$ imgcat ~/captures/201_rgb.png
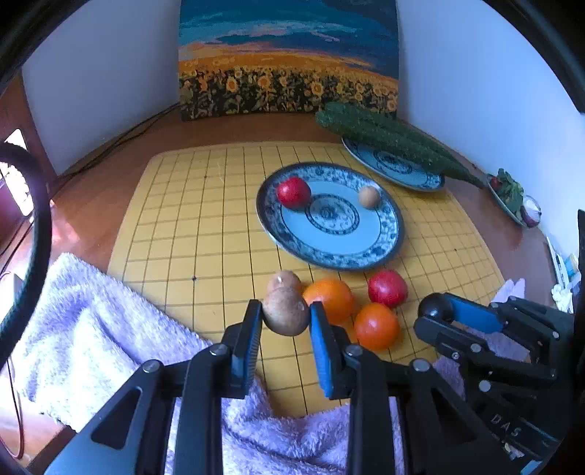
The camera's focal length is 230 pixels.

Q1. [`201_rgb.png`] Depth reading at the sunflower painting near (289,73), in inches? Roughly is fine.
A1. 13

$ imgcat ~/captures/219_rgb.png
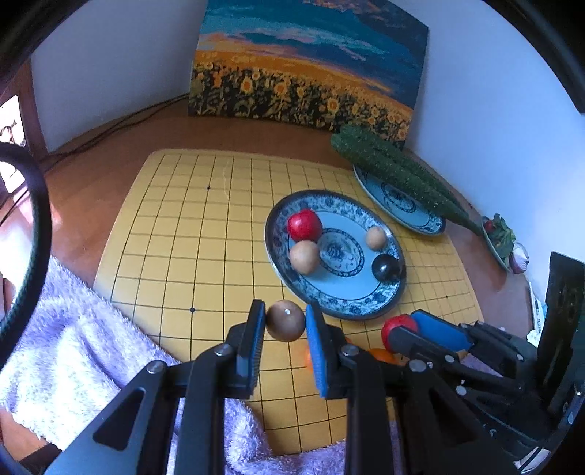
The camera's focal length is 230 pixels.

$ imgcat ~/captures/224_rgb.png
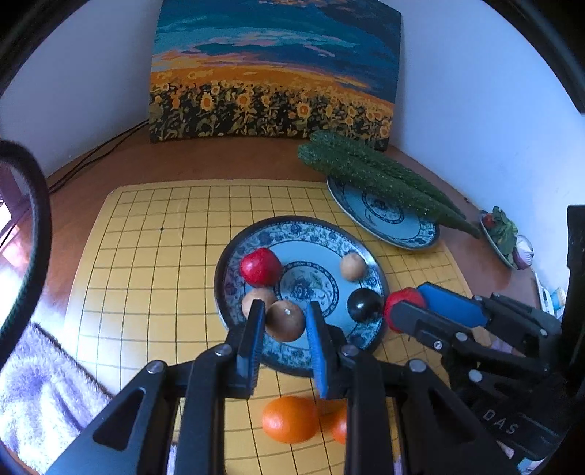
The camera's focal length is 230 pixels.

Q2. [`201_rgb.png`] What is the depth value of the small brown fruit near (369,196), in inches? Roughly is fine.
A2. 8

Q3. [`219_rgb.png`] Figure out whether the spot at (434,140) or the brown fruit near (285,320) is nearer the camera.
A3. brown fruit near (285,320)

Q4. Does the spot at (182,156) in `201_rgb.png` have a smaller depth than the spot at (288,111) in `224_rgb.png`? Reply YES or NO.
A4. YES

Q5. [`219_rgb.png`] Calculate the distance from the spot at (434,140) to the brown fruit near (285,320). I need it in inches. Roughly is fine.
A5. 24

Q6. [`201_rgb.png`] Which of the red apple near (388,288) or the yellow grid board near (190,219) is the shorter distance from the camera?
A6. red apple

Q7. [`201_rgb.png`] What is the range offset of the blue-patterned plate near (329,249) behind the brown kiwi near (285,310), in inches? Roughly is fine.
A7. 3

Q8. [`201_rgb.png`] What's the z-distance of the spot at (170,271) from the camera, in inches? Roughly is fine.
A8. 7

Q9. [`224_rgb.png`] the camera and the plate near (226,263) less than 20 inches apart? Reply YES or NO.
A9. YES

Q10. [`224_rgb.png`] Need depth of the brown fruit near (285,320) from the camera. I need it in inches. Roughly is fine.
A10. 5

